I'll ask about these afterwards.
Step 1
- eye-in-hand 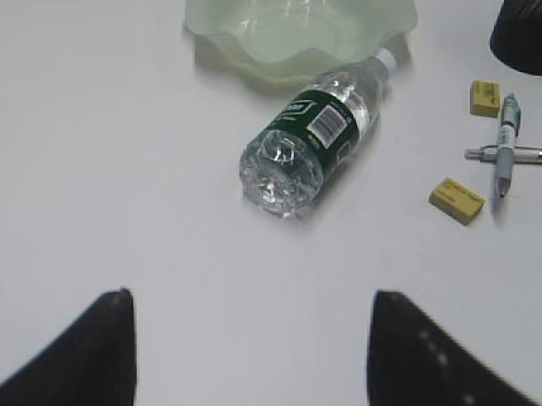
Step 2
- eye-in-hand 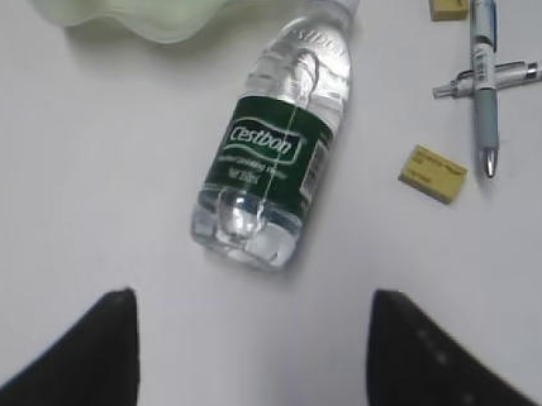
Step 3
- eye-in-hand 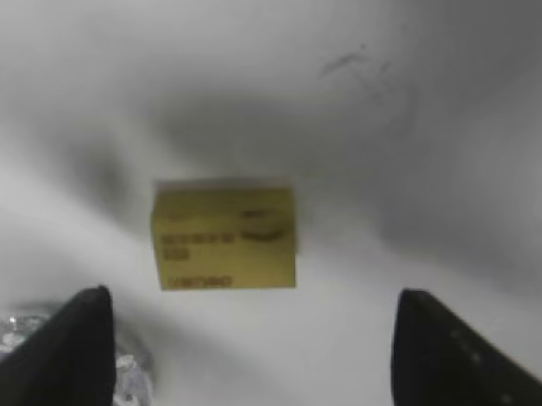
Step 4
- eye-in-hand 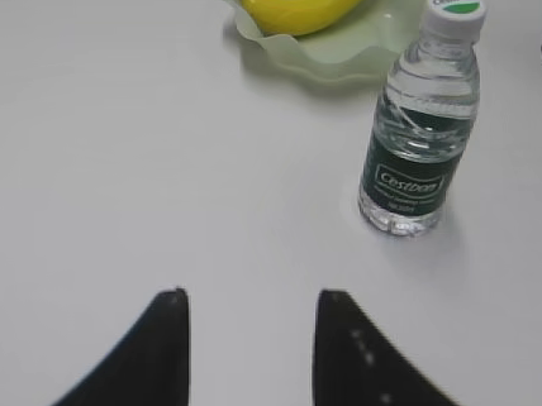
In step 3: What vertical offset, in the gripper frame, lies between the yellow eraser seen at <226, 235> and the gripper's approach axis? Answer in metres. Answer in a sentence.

In the tool frame, the up-or-down offset from the tool line to the yellow eraser seen at <226, 235> is 0.011m up.

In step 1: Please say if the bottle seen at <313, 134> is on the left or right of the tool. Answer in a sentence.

To center on the bottle seen at <313, 134>, the arm must translate right.

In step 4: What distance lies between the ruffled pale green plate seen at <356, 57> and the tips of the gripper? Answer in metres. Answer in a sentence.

From the fingertips, the distance to the ruffled pale green plate seen at <356, 57> comes to 0.412m.

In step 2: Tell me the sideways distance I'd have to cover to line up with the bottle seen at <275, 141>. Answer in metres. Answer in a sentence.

The left/right gap between the gripper fingers and the bottle seen at <275, 141> measures 0.016m to the right.

